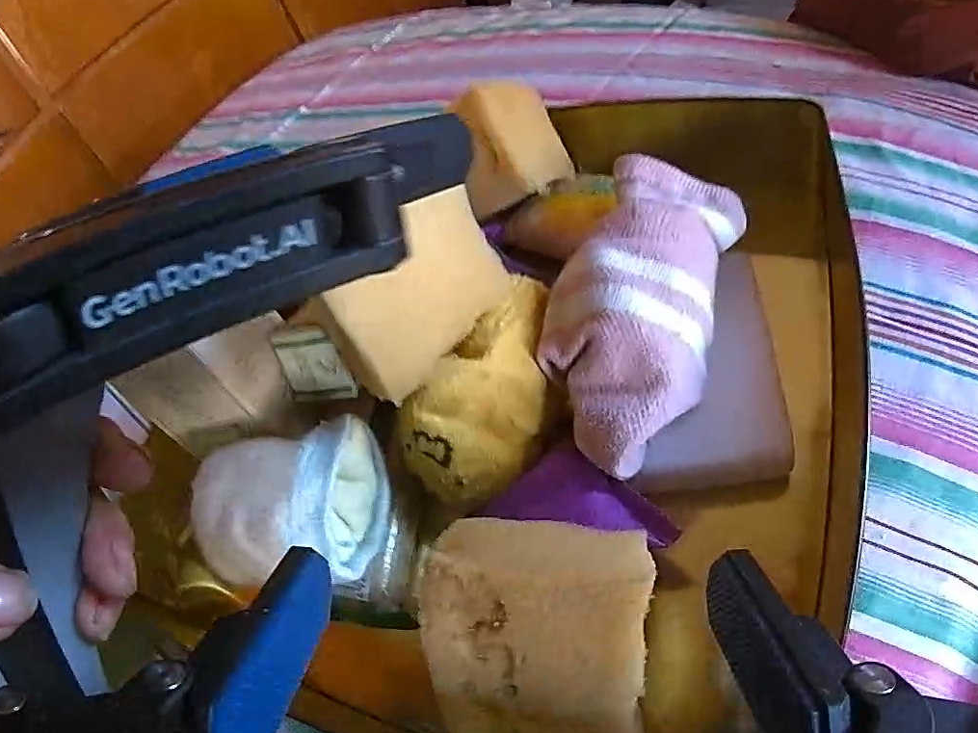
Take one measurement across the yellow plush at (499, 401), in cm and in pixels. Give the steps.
Actual size ≈ 4.2 cm
Edges: (447, 354), (544, 442)
Size in pixels = sqrt((544 - 447)^2 + (442 - 354)^2) = 131 px
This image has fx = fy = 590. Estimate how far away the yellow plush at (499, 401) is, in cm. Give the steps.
Depth = focal length * actual size / size in pixels = 590 * 4.2 / 131 = 18.9 cm
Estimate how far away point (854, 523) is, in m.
0.125
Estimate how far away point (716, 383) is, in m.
0.191
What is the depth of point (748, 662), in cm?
9.0
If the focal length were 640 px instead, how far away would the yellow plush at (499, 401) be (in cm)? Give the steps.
Depth = focal length * actual size / size in pixels = 640 * 4.2 / 131 = 20.5 cm
